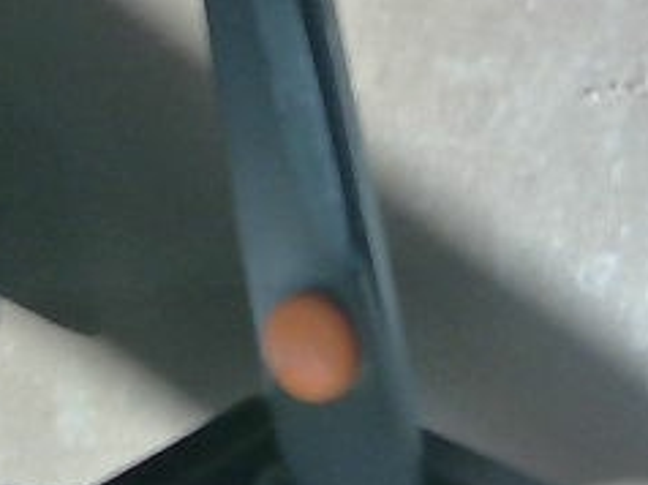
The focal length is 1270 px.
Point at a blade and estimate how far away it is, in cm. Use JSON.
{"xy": [306, 208], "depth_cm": 10.6}
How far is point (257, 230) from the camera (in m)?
0.11
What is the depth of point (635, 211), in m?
0.14
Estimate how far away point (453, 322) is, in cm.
14.3
